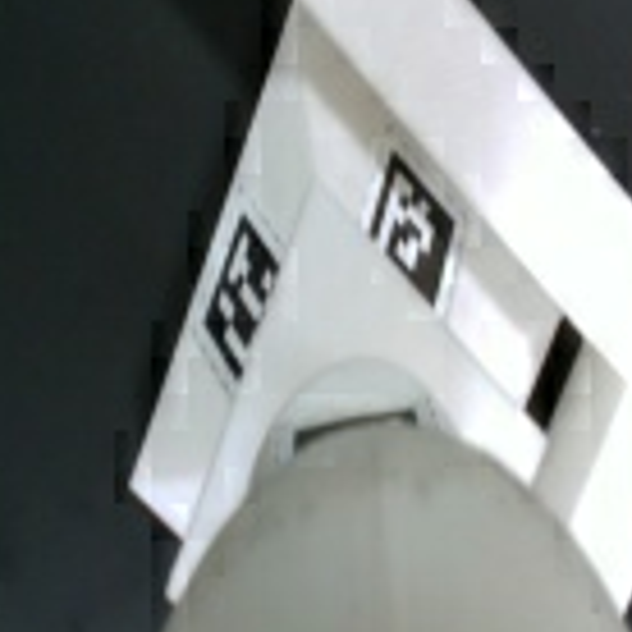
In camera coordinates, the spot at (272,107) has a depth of 18.4cm.
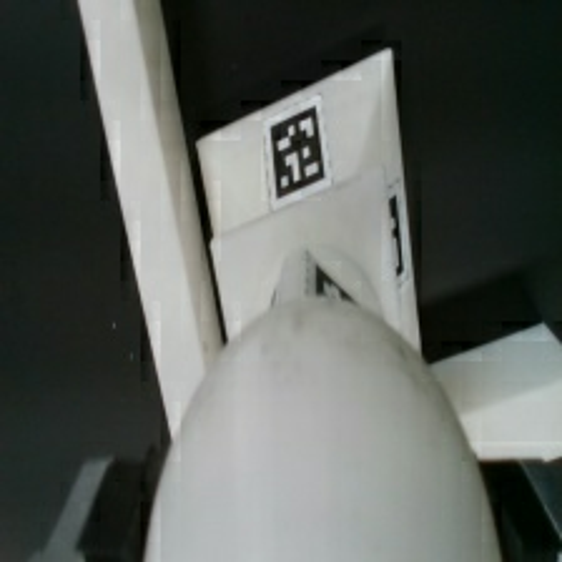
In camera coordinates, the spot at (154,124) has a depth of 15.4cm.
